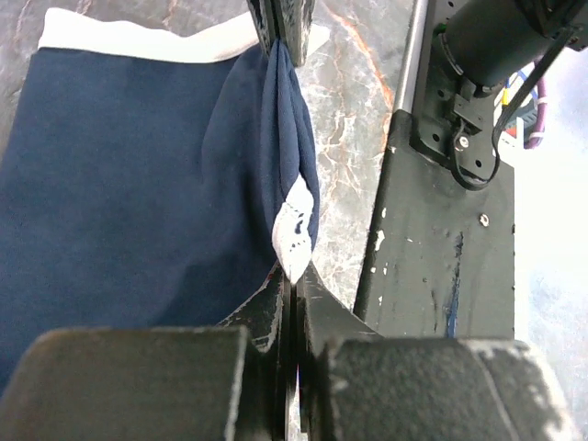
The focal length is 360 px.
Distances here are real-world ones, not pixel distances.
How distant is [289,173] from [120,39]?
11.2cm

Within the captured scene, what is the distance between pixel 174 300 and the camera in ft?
0.46

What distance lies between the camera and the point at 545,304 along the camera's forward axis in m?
0.25

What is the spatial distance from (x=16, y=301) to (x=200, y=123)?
0.10 meters

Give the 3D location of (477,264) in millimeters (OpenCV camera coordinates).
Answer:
(115, 27, 232)

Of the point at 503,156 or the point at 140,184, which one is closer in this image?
the point at 140,184

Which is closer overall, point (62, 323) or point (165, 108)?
point (62, 323)

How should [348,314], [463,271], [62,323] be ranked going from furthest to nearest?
[463,271] > [62,323] > [348,314]

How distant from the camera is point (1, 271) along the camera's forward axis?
124mm

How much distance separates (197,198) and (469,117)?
0.647 feet

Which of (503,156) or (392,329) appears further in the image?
(503,156)

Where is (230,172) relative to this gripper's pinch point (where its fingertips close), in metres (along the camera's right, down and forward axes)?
(-0.029, -0.040, 0.008)

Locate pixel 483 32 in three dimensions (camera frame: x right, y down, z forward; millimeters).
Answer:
(122, -125, 235)

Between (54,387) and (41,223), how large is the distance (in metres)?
0.12

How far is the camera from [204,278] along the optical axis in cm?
14.6

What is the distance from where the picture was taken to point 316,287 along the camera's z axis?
107 millimetres

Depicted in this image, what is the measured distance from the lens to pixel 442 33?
0.872 ft

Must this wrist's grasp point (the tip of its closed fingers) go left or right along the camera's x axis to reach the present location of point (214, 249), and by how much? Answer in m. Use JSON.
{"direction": "left", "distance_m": 0.033}

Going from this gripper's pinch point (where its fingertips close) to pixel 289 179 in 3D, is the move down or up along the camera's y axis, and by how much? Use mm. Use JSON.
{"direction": "up", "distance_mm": 33}

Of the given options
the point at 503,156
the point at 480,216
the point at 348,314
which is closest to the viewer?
the point at 348,314

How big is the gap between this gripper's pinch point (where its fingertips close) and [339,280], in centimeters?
4.8

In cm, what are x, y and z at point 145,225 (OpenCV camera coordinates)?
(-6.2, 0.1, 14.6)

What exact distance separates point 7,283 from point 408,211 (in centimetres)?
19.7

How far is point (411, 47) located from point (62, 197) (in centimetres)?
25.3

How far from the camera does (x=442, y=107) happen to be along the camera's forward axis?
0.825 feet

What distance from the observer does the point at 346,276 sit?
19.2 cm

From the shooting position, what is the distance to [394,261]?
0.680ft
